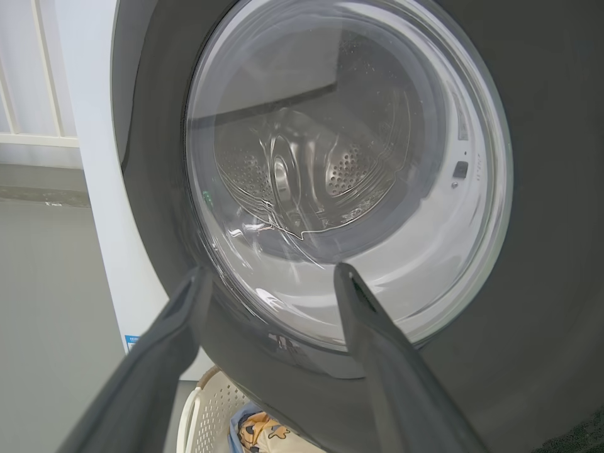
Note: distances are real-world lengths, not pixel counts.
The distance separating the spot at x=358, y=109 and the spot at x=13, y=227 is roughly 112 centimeters.
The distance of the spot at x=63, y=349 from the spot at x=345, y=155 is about 65 centimeters.
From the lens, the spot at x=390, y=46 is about 34 centimeters away.
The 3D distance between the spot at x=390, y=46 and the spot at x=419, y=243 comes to 26 centimeters.
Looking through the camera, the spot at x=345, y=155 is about 42 centimeters away.
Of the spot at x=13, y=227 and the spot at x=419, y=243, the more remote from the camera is the spot at x=13, y=227.
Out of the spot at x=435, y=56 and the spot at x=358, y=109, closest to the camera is the spot at x=435, y=56.
